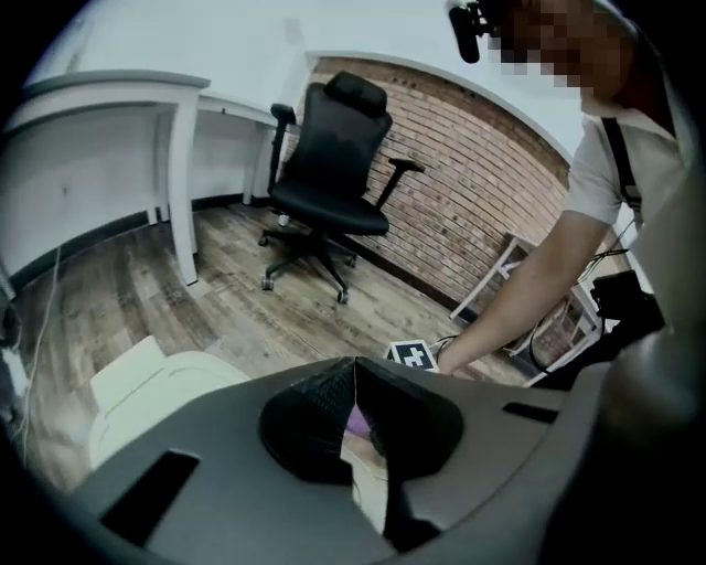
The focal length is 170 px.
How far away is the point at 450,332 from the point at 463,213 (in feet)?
2.628

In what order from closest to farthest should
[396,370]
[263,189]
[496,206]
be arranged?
[396,370]
[496,206]
[263,189]

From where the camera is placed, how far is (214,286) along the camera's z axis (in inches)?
24.11

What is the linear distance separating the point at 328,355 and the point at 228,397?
61.4 cm

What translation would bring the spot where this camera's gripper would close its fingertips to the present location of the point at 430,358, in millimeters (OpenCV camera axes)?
(116, 76, 127)

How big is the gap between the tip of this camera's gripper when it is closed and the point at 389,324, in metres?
0.802

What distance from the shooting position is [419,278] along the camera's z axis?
124.4 cm

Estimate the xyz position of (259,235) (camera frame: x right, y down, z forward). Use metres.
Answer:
(-0.631, -0.280, 1.033)

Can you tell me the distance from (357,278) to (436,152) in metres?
0.968

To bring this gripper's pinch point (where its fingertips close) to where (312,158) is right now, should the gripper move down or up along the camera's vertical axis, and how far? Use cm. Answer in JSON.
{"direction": "up", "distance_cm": 67.8}

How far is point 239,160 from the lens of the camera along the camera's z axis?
3.382ft

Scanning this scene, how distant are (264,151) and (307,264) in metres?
1.092

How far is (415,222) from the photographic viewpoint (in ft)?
3.577

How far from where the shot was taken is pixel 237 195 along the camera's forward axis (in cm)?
121.7

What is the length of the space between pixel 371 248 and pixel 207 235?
113.7 cm

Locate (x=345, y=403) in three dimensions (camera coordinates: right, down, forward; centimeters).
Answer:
(-0.5, 8.2, 9.2)

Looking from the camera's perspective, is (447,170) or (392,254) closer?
(447,170)

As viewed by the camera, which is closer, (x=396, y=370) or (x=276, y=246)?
(x=396, y=370)

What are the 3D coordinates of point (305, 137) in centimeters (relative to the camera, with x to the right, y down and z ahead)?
(-24.7, -72.0, 69.7)

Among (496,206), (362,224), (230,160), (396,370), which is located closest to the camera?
(396,370)

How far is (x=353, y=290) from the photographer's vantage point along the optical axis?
97.4 cm

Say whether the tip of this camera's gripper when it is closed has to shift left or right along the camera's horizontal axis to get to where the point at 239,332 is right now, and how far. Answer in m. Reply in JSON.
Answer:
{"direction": "left", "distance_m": 0.419}

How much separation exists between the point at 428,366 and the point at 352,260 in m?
0.971

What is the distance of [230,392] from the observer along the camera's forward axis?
0.171 feet

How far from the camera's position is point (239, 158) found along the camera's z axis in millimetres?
1017

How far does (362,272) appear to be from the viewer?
1171mm

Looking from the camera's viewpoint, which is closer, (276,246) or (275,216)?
(276,246)
